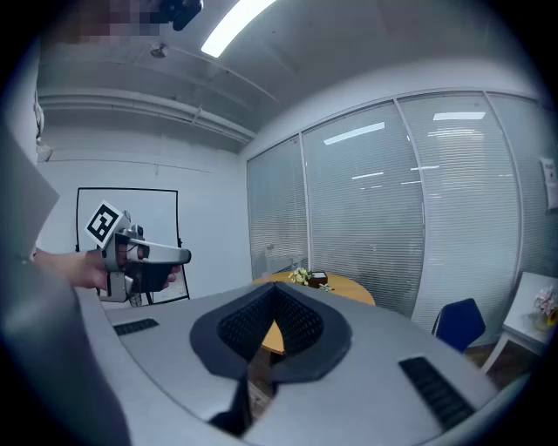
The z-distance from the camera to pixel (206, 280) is 1.74 meters.
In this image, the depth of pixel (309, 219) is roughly 1.43 meters.
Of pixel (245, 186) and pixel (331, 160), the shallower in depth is pixel (331, 160).
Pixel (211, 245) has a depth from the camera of 1.86 meters.
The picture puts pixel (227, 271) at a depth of 1.98 meters.
